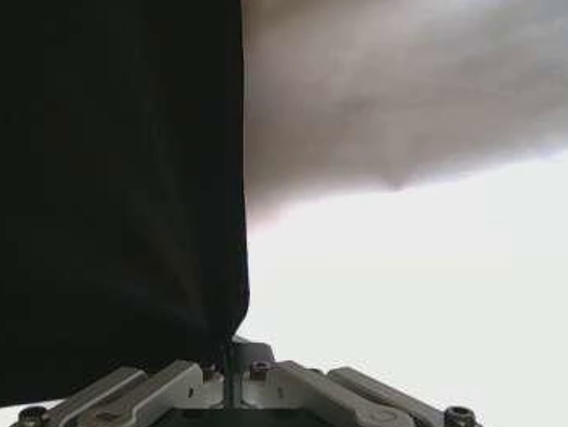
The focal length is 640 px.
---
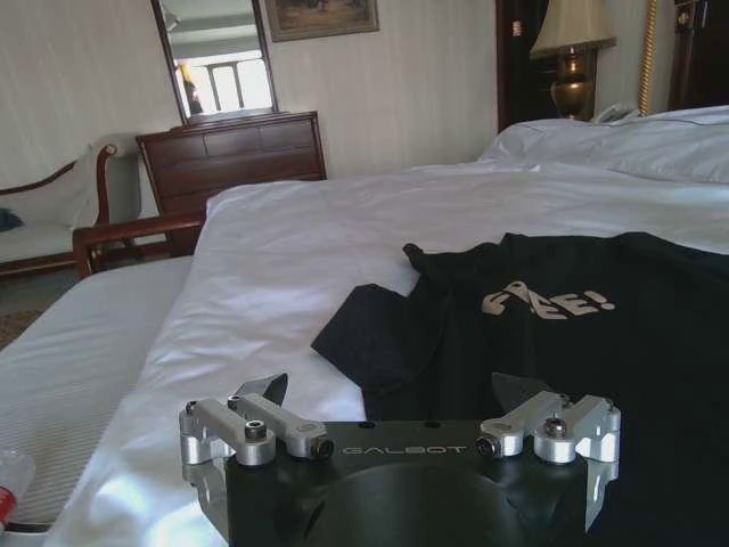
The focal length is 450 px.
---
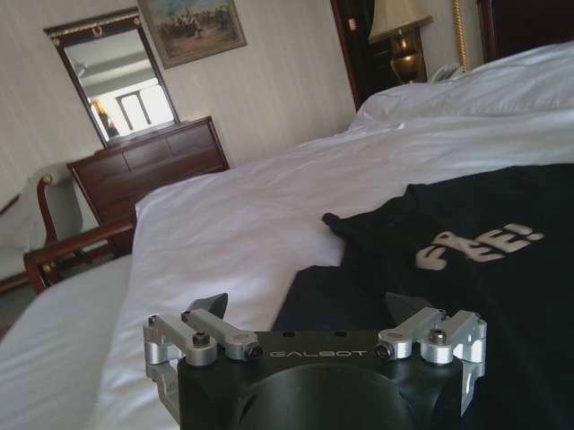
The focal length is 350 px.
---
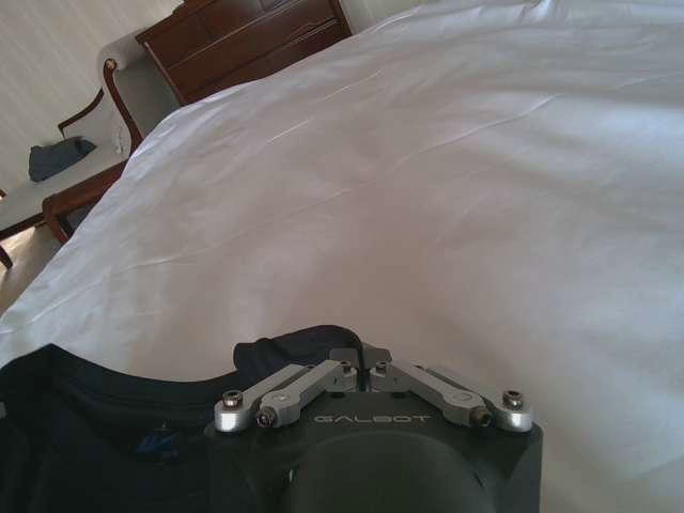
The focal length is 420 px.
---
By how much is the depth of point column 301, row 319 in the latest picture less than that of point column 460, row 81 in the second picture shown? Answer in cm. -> 327.1 cm
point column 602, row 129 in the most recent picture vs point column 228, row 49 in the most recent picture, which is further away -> point column 228, row 49 in the most recent picture
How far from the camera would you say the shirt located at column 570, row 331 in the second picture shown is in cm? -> 44.6 cm
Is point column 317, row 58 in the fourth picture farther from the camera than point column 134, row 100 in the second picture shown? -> no
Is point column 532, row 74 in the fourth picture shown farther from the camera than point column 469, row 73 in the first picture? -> yes
